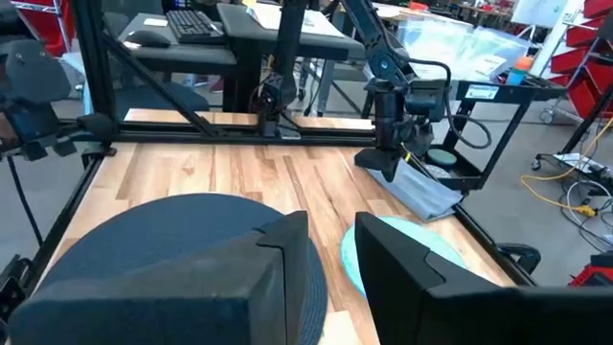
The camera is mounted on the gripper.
point (327, 66) depth estimate	2.575 m
point (196, 69) depth from viewpoint	0.995 m
foreground pick, point (466, 106) vs point (410, 328)	point (410, 328)
point (485, 196) depth value	2.290 m
distance from point (196, 121) to point (466, 106)	1.895 m
point (213, 55) distance from lens	1.012 m
